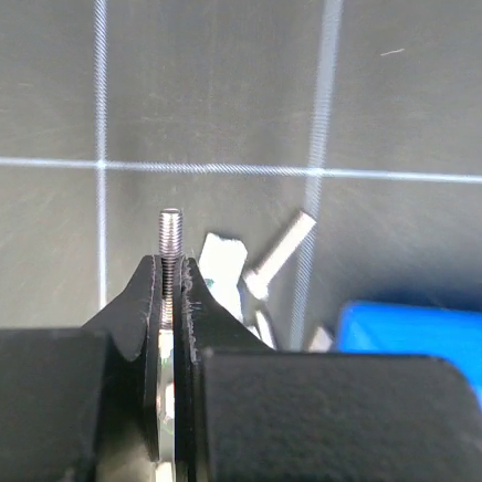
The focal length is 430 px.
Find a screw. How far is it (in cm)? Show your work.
Location: (258, 278)
Edge pixels: (251, 293), (303, 213)
Size in the image = √((303 − 251)² + (293 − 213)²) = 95 px
Physical size ≈ 5.3 cm
Distance from the camera = focal length × physical size / size in the image = 430 × 5.3 / 95 = 24.0 cm
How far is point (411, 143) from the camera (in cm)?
21.8
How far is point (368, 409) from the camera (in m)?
0.031
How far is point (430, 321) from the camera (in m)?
0.224
